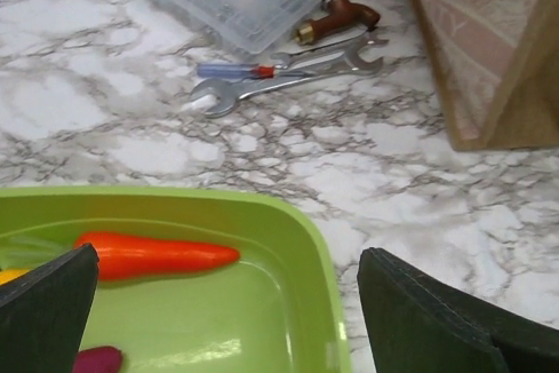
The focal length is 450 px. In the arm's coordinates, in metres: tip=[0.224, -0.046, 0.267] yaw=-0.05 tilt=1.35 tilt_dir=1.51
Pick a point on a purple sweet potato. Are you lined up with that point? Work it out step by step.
Purple sweet potato: pixel (97, 365)
Going straight down, the gripper lands at: (231, 362)
Offset right in the picture ≈ -0.102 m
Offset up in the picture ≈ -0.006 m
Picture right, in the arm's axes = (cos(yaw), sin(yaw)) = (cos(-0.05), sin(-0.05)) = (0.999, -0.050)
Picture up, in the arm's axes = (-sin(yaw), cos(yaw)) = (0.050, 0.999)
Move = offset right × picture right + offset up × picture up = -0.102 × (0.999, -0.050) + (-0.006) × (0.050, 0.999) = (-0.102, -0.001) m
Target = tip + move = (0.224, -0.046) + (-0.102, -0.001) = (0.122, -0.047) m
Distance to move = √((-0.102)² + (-0.001)²) = 0.102 m
Lined up (within 0.02 m)? 0.102 ≥ 0.02, so no
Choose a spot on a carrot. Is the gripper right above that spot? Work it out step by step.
Carrot: pixel (127, 256)
Going straight down, the gripper lands at: (231, 362)
Offset right in the picture ≈ -0.089 m
Offset up in the picture ≈ 0.081 m
Picture right, in the arm's axes = (cos(yaw), sin(yaw)) = (cos(-0.05), sin(-0.05)) = (0.999, -0.050)
Picture up, in the arm's axes = (-sin(yaw), cos(yaw)) = (0.050, 0.999)
Move = offset right × picture right + offset up × picture up = -0.089 × (0.999, -0.050) + 0.081 × (0.050, 0.999) = (-0.085, 0.085) m
Target = tip + move = (0.224, -0.046) + (-0.085, 0.085) = (0.139, 0.039) m
Distance to move = √((-0.085)² + 0.085²) = 0.120 m
Lined up (within 0.02 m)? 0.120 ≥ 0.02, so no
